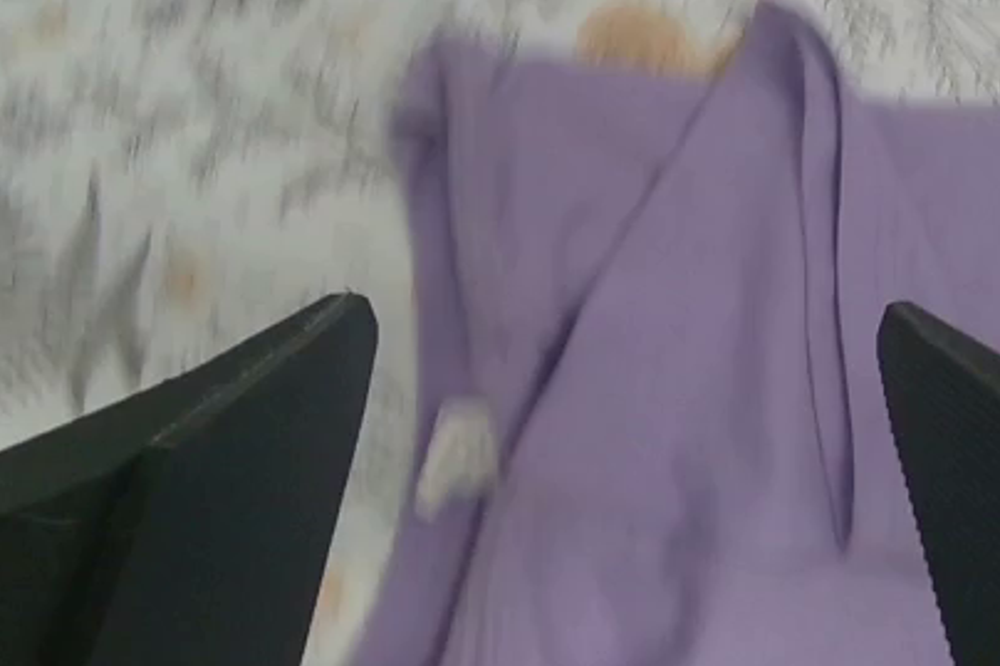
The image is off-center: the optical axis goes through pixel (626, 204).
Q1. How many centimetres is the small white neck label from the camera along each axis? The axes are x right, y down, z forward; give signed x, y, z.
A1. (-5.4, 8.0, 30.5)

